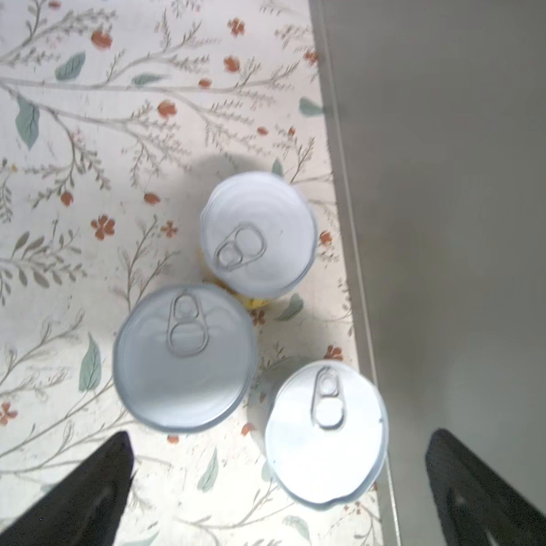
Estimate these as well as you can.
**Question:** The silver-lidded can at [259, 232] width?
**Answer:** 73 mm

